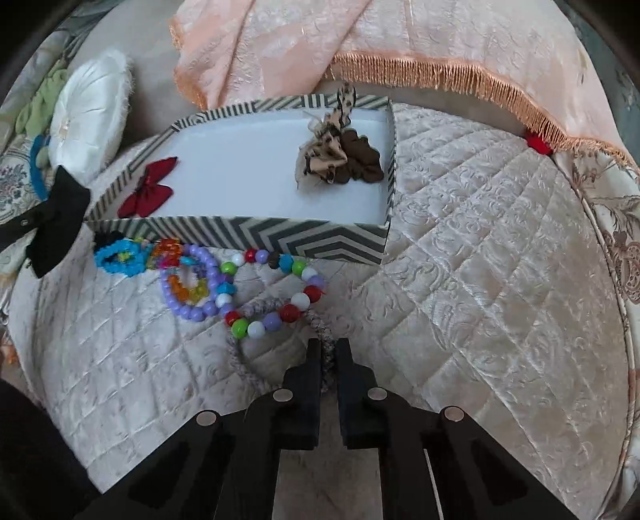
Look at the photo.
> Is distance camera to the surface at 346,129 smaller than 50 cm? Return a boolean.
True
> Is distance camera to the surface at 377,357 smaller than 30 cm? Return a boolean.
True
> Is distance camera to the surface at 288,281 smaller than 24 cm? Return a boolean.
True
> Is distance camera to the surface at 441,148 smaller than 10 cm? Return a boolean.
False
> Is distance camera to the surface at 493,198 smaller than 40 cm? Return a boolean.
True
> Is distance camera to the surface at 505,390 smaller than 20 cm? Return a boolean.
True
